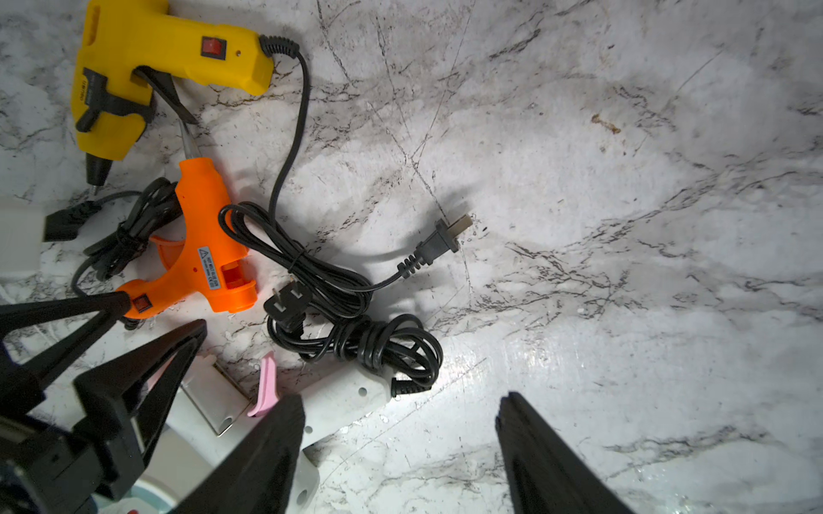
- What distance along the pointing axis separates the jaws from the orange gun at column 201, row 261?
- 11 cm
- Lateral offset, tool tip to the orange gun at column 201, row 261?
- left 14 cm
